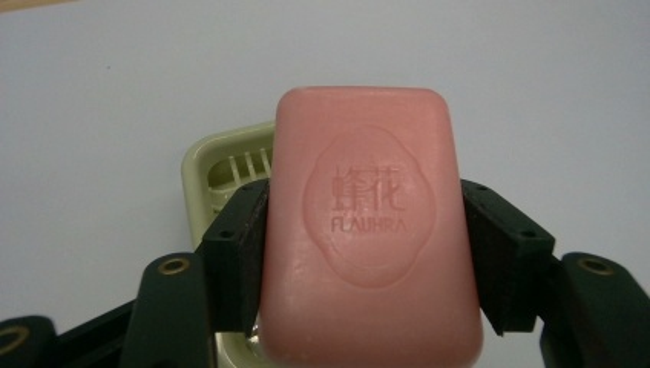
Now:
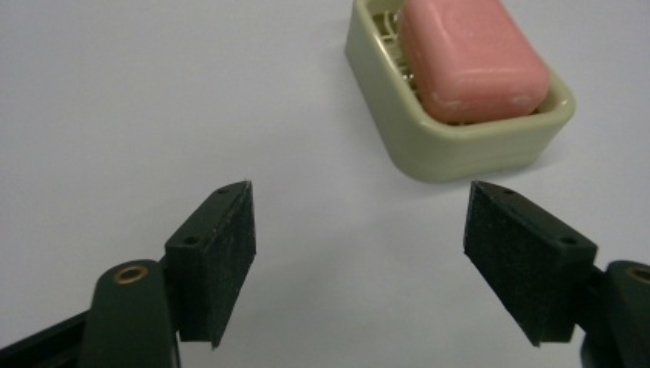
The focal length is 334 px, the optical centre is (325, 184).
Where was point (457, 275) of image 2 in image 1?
out of view
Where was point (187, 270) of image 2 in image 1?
on the gripper
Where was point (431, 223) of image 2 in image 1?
out of view
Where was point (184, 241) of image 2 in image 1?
on the gripper
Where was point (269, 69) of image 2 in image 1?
[103, 232]
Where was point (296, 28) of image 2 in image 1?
[145, 162]
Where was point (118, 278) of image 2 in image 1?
on the gripper
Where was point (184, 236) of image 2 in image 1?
on the gripper
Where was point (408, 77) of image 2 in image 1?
hidden
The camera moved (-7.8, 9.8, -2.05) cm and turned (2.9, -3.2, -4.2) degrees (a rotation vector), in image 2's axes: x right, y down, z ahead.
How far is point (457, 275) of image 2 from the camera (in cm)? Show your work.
Match in image 1: out of view, so can't triangulate
Estimated depth ≈ 14.2 cm
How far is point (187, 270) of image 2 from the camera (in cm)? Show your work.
Match in image 1: it moves with the camera, so can't triangulate
Estimated depth ≈ 6.7 cm
